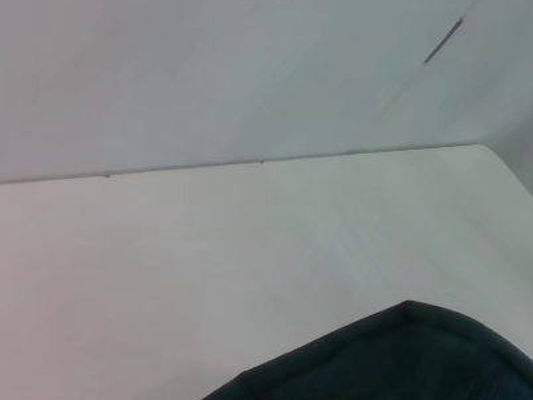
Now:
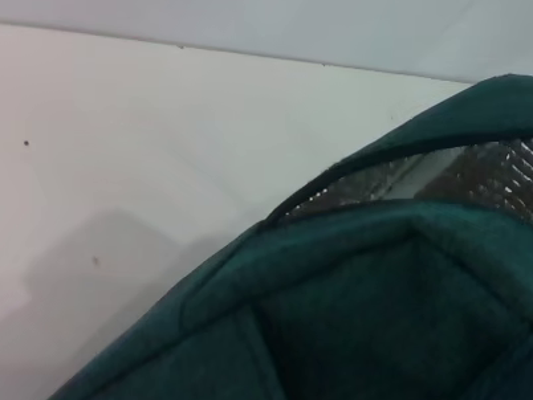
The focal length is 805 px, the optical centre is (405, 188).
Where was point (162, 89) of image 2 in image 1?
[84, 227]
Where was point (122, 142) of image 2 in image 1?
[40, 297]
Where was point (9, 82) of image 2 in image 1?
out of view
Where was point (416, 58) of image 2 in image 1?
[360, 139]
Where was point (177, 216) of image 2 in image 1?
[99, 369]
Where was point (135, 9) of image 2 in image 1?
[49, 154]
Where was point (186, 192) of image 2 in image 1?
[109, 339]
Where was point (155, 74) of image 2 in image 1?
[77, 212]
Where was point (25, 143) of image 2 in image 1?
out of view
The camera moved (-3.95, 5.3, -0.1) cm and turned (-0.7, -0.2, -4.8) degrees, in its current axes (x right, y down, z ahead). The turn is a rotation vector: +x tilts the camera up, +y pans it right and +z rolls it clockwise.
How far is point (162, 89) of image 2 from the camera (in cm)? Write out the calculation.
Match in image 1: (84, 227)
Lens distortion: small
With the camera's turn undone = (84, 227) rotated by (0.7, 0.2, 4.8) degrees = (86, 190)
Disparity in y = 190 - 89 = 101 px
Pixels from centre = 190 - 188 = 2 px
Depth = (focal length * move down - pixels from centre * move ahead) / disparity = (805 * 5.3 - 2 * (-0.1)) / 101 = (4266.5 - (-0.2)) / 101 = 4266.7 / 101 = 42.2 cm
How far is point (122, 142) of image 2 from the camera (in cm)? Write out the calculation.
Match in image 1: (40, 297)
Lens distortion: small
With the camera's turn undone = (40, 297) rotated by (0.7, 0.2, 4.8) degrees = (36, 256)
Disparity in y = 256 - 142 = 114 px
Pixels from centre = 256 - 188 = 68 px
Depth = (focal length * move down - pixels from centre * move ahead) / disparity = (805 * 5.3 - 68 * (-0.1)) / 114 = (4266.5 - (-6.8)) / 114 = 4273.3 / 114 = 37.5 cm
